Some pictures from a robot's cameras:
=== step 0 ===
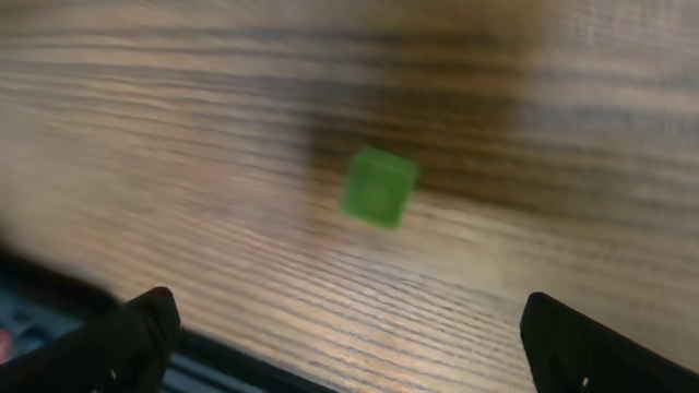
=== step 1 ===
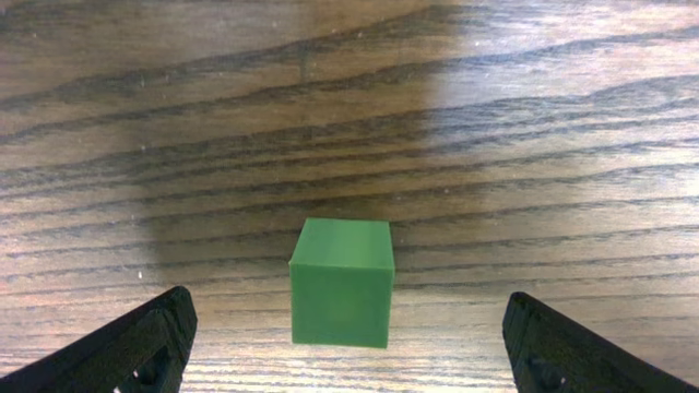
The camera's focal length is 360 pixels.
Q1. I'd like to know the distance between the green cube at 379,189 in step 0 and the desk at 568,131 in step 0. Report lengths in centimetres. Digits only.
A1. 8.1

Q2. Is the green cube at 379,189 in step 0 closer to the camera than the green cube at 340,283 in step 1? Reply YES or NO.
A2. NO

